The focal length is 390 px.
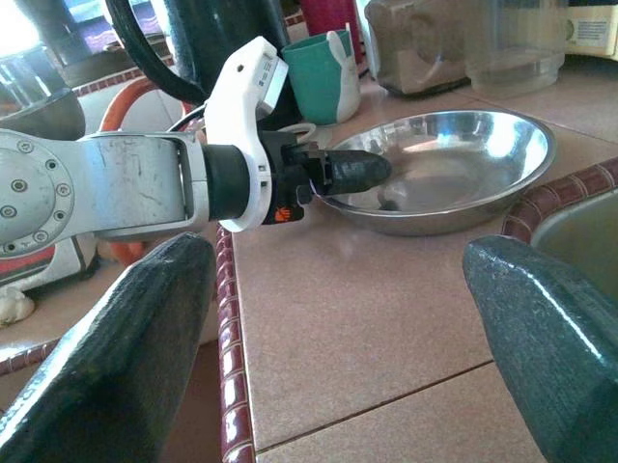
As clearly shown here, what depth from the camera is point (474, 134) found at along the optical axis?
1.022 feet

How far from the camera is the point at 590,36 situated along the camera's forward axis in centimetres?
35.6

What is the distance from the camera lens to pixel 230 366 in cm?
20.1

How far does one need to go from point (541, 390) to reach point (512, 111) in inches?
14.56

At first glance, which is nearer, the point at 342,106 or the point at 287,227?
the point at 287,227

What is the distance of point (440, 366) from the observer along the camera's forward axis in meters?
0.167

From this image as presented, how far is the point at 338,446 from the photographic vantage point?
5.90 inches

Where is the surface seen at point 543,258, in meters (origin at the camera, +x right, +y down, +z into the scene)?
(0.047, 0.006, 0.078)

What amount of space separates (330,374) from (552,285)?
128 mm

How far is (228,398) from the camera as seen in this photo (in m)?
0.185

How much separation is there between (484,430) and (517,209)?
149mm

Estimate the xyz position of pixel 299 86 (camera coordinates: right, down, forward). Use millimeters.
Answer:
(-11, -165, 450)

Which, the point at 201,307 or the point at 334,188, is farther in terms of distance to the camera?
the point at 334,188

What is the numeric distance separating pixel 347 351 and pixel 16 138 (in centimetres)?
17.9

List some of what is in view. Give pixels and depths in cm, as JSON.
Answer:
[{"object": "bowl", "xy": [463, 154], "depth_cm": 31.7}]

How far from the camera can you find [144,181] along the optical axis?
0.203 meters

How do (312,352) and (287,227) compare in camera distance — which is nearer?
(312,352)

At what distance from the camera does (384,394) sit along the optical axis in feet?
0.533
